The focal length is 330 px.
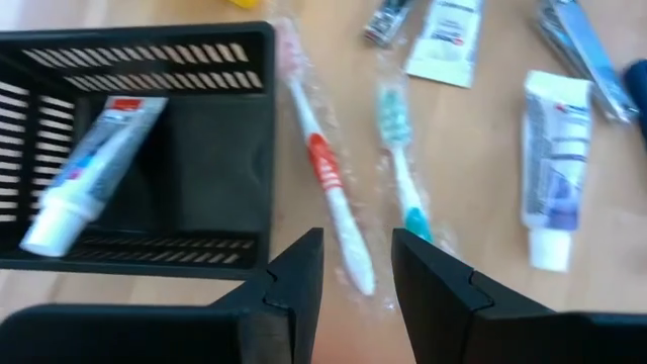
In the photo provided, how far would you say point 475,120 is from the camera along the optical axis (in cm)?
18.4

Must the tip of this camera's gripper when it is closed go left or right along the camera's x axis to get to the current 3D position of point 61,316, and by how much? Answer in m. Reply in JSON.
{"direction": "left", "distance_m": 0.039}

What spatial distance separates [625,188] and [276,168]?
0.627 feet

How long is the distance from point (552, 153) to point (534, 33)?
7.3 cm

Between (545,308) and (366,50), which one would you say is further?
(366,50)

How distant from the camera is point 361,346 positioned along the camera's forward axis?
0.18m

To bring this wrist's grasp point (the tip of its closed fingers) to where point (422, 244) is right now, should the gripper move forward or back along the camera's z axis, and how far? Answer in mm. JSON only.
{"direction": "back", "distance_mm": 18}

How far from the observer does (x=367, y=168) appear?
0.618ft

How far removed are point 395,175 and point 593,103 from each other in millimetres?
115

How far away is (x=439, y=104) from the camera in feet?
0.61

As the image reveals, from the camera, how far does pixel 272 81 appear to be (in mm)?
145

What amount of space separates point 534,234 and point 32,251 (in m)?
0.24

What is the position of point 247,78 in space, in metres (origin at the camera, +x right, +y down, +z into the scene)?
(-0.044, -0.059, 0.180)

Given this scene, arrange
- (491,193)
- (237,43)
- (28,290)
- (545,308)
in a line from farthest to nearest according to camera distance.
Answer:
(28,290) > (491,193) > (237,43) > (545,308)

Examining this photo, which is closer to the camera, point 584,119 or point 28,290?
point 584,119

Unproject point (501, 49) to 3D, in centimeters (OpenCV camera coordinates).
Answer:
(10.0, -7.8, 18.6)

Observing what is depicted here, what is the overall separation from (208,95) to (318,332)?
0.505ft

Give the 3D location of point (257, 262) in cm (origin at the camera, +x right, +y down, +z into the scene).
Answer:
(-3.0, 3.3, 14.0)

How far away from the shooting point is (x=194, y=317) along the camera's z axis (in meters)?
0.04

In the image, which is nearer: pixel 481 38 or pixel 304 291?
pixel 304 291

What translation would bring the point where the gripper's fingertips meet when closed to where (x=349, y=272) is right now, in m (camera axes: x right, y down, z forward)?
(0.003, 0.030, 0.075)

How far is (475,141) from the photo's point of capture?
0.602 ft

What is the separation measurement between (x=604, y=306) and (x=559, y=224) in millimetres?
58

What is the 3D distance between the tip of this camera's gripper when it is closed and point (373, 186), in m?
0.08

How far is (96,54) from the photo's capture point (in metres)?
0.17

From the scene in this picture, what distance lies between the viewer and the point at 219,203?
0.19 meters

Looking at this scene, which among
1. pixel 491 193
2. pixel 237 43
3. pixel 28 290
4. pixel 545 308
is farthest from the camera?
pixel 28 290
